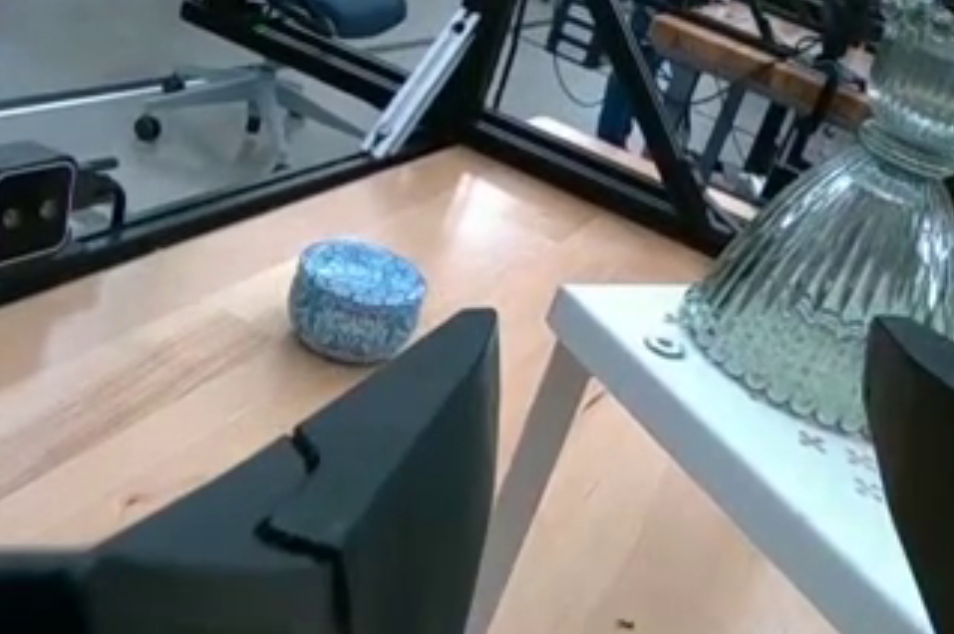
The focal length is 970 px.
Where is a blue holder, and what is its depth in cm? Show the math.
Pixel: (357, 291)
Edges: (294, 287), (416, 318)
Size in pixels = sqrt((416 - 294)^2 + (318 - 287)^2) = 126 px
Actual size: about 5.7 cm
Distance = focal length * actual size / size in pixels = 970 * 5.7 / 126 = 43.9 cm
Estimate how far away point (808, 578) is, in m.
0.167
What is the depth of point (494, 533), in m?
0.265
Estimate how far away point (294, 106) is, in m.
3.023
